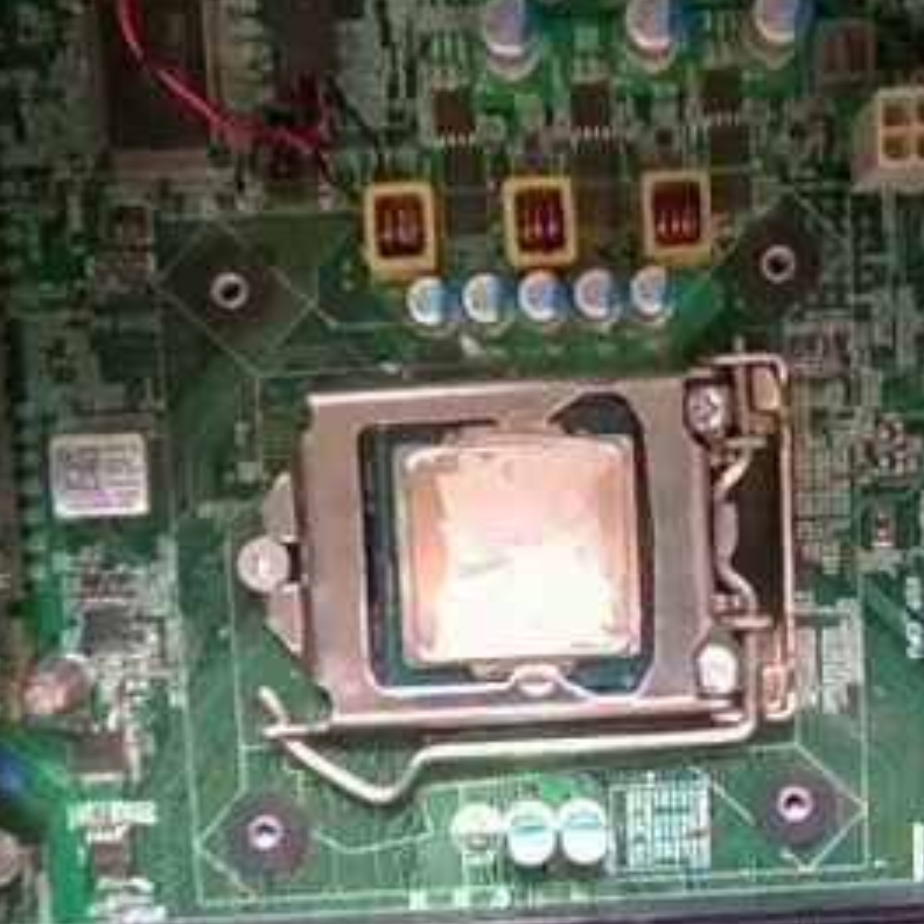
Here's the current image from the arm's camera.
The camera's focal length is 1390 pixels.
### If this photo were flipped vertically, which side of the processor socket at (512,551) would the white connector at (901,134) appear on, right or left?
right

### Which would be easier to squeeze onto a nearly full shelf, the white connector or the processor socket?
the white connector

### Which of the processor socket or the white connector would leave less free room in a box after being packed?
the processor socket

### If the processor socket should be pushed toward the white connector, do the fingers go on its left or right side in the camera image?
left

